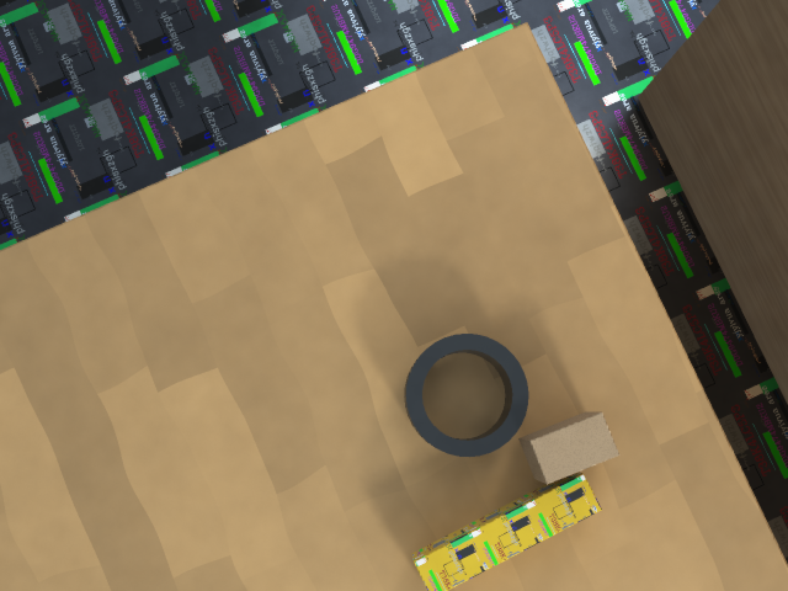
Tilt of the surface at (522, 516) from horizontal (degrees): 0
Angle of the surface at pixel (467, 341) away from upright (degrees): 90
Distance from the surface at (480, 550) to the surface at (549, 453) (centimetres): 9.9
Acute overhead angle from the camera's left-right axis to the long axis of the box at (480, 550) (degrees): 27
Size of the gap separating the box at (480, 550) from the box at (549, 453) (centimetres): 0.5
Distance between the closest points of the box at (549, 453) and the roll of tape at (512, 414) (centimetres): 1.0
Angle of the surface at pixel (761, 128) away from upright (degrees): 0
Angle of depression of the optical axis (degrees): 84
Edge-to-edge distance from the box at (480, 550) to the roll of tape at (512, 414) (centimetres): 5.0
